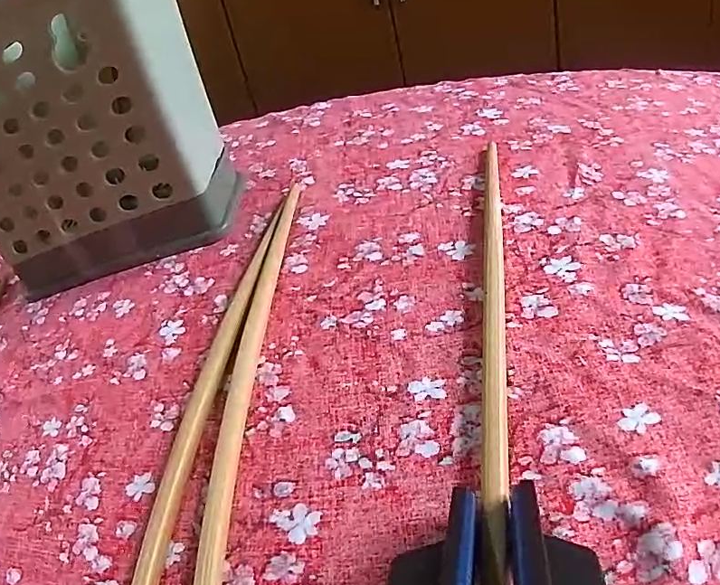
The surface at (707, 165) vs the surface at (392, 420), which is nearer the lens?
surface at (392, 420)
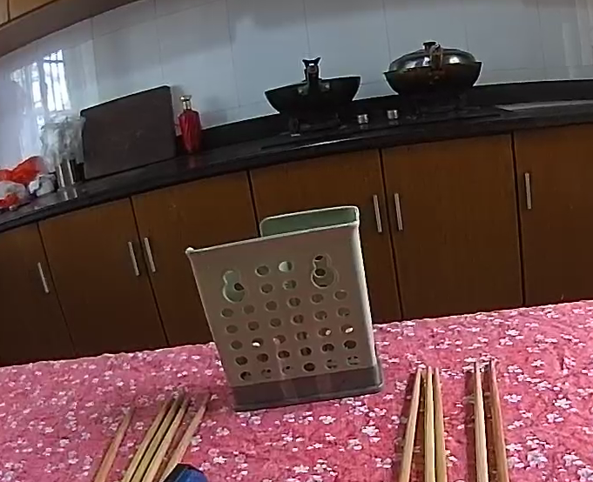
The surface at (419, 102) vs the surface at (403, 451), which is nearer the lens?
surface at (403, 451)
